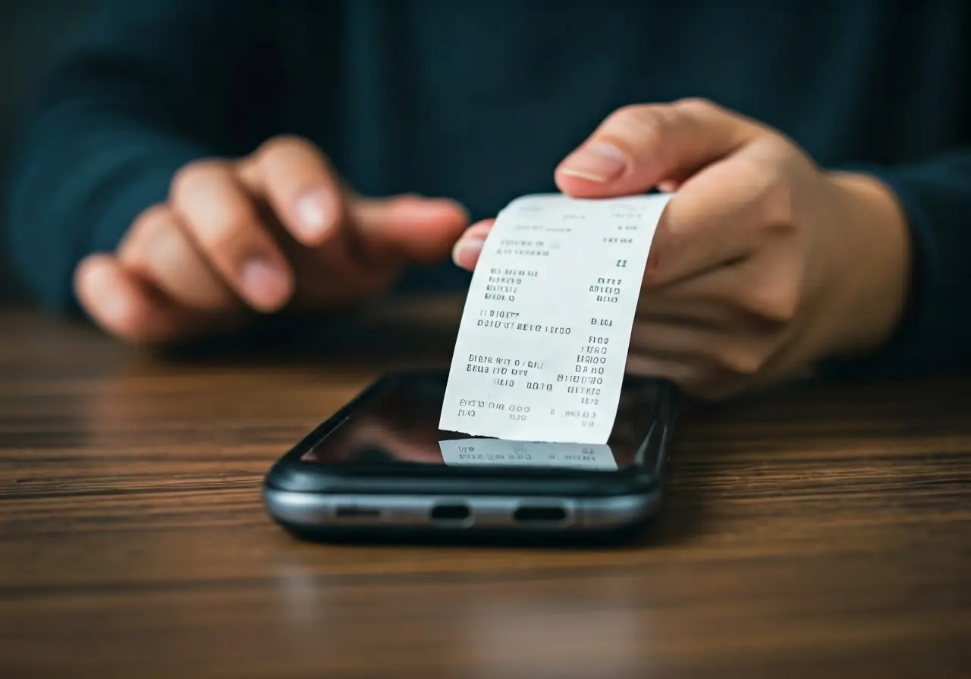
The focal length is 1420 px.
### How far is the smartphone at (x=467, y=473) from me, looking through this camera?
25.1 centimetres

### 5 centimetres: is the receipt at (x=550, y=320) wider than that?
No

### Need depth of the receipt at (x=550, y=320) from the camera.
29.1 centimetres

